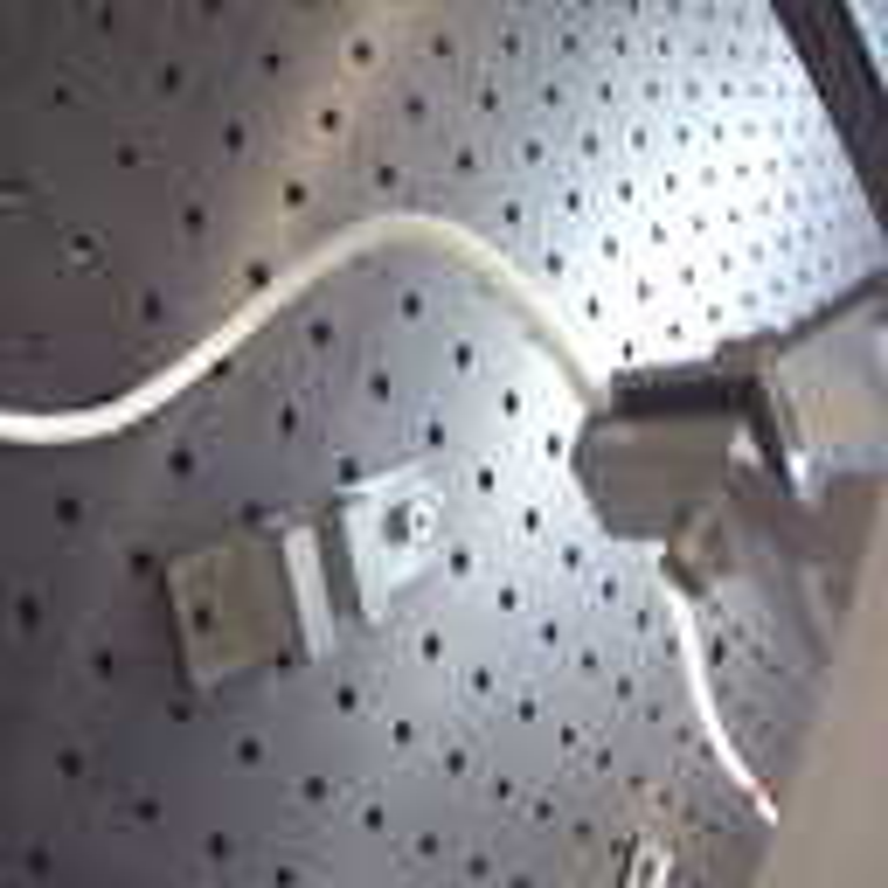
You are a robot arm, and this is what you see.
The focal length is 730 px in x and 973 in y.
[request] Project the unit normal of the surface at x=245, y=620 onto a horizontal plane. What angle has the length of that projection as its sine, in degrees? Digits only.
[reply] 1
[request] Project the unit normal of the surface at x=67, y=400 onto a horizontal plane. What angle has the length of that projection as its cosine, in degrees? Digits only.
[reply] 90
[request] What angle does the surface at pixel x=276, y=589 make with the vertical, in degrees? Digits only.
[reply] 0
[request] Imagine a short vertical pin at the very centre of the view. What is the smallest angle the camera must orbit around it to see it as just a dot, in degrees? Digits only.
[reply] 34
